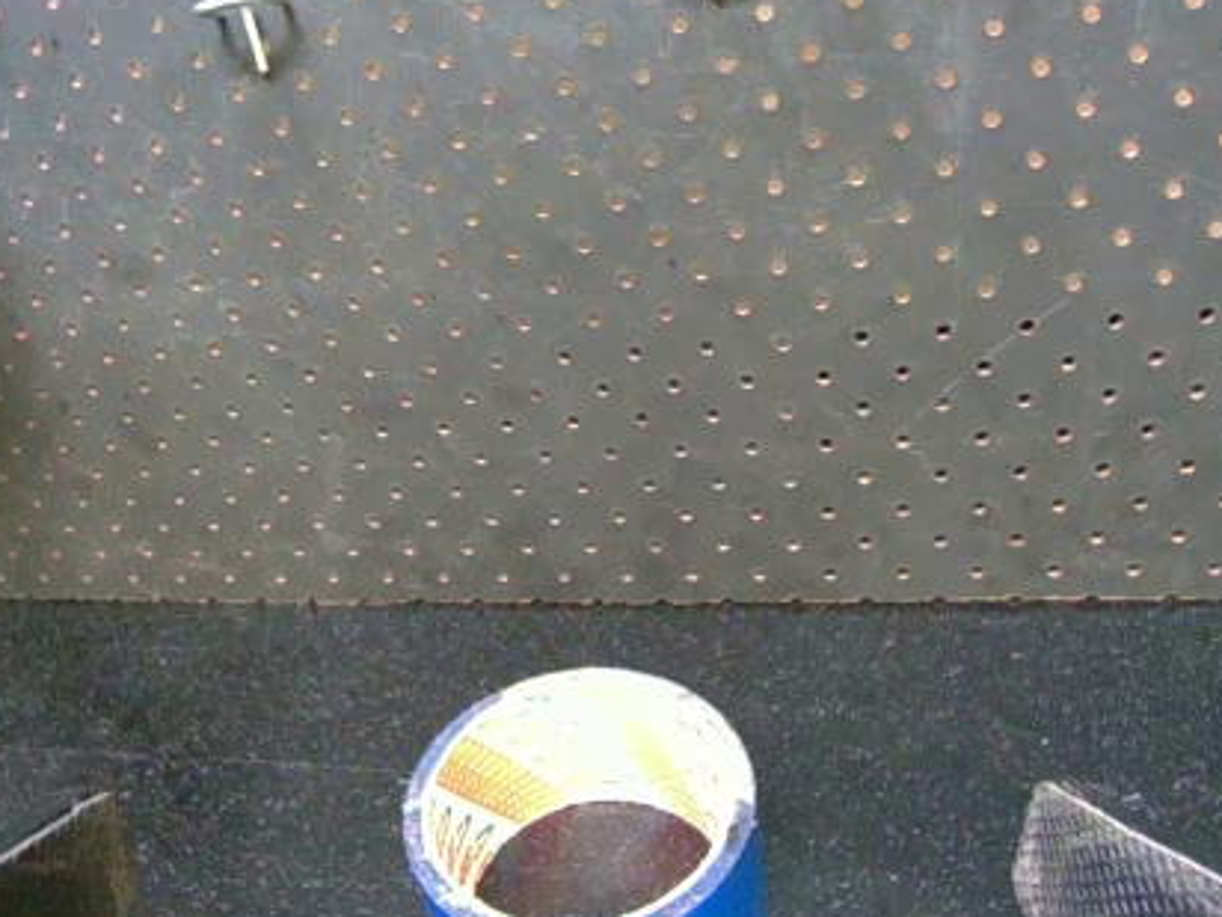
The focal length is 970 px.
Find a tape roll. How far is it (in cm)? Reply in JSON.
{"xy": [582, 790], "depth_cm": 30.1}
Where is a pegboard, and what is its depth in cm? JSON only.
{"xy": [897, 283], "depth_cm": 31.0}
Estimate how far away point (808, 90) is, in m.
0.291
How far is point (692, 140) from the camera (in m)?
0.306
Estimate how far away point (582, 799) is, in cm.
30.4
